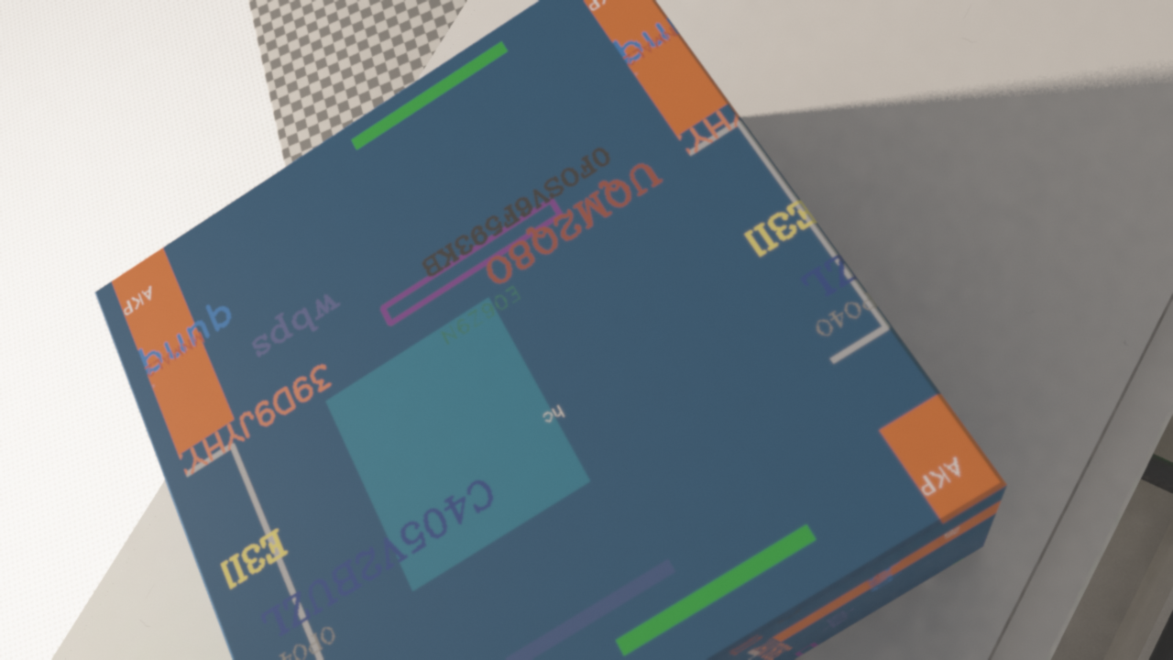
Prompt: What's the distance to the spot at pixel column 24, row 136 from the camera position?
Response: about 1966 millimeters

Prompt: What's the distance to the spot at pixel column 959, row 277 from the camera position?
Response: about 277 millimeters

Prompt: What's the distance to the spot at pixel column 962, row 375 from the camera position?
Response: about 270 millimeters

Prompt: What's the distance to the spot at pixel column 290, row 498 from the camera position?
Response: about 220 millimeters

Prompt: What's the distance to the spot at pixel column 94, row 56 from the camera position?
Response: about 1979 millimeters

